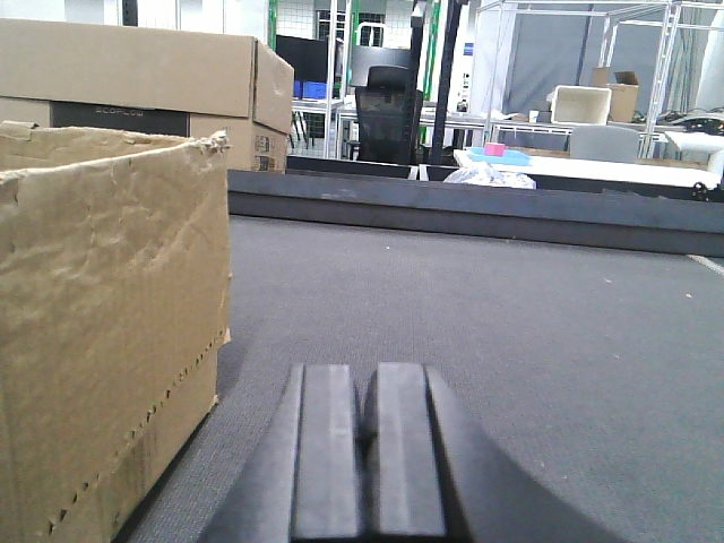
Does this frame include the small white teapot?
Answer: No
